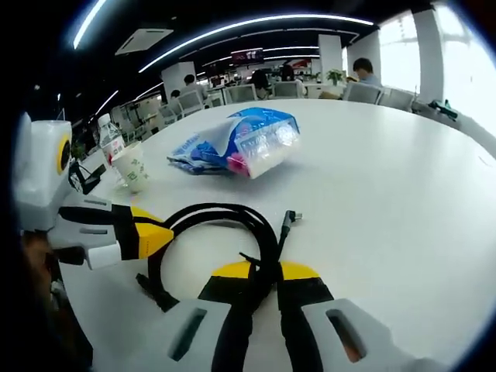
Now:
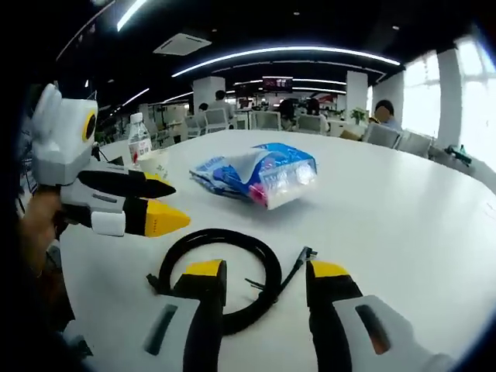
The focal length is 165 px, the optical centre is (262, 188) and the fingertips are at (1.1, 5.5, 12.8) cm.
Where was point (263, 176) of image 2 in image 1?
[240, 143]
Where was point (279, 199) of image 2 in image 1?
[261, 165]
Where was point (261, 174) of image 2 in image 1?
[237, 142]
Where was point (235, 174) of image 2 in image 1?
[211, 149]
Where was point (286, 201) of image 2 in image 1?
[269, 167]
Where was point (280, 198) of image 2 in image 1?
[262, 164]
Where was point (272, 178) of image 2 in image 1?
[250, 144]
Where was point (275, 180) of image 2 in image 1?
[254, 145]
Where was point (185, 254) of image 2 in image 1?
[173, 244]
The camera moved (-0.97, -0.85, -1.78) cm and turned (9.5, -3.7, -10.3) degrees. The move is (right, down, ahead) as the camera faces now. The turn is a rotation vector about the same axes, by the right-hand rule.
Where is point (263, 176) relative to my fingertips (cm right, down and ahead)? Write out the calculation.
Same point in image 1: (240, 143)
Lens distortion: small
With the camera's turn undone = (240, 143) rotated by (-9.5, 3.7, 10.3) degrees = (257, 169)
Shift in y = 169 - 176 = -7 px, too small to triangulate
Depth: about 20.8 cm
Right of the camera = (x - centre x) * depth / focal length = (263 - 262) * 20.8 / 165 = 0.1 cm
Down from the camera = (y - centre y) * depth / focal length = (176 - 188) * 20.8 / 165 = -1.5 cm
From the fingertips = (right, down, depth) - fingertips = (0.1, -1.5, 20.8) - (1.1, 5.5, 12.8) = (-1.0, -7.0, 8.0) cm
Between the fingers? no
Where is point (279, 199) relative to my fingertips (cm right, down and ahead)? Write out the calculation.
Same point in image 1: (261, 165)
Lens distortion: small
With the camera's turn undone = (261, 165) rotated by (-9.5, 3.7, 10.3) degrees = (273, 193)
Shift in x = 273 - 279 = -6 px, too small to triangulate
Depth: about 21.5 cm
Right of the camera = (x - centre x) * depth / focal length = (279 - 262) * 21.5 / 165 = 2.2 cm
Down from the camera = (y - centre y) * depth / focal length = (199 - 188) * 21.5 / 165 = 1.4 cm
From the fingertips = (right, down, depth) - fingertips = (2.2, 1.4, 21.5) - (1.1, 5.5, 12.8) = (1.1, -4.1, 8.7) cm
Between the fingers? no
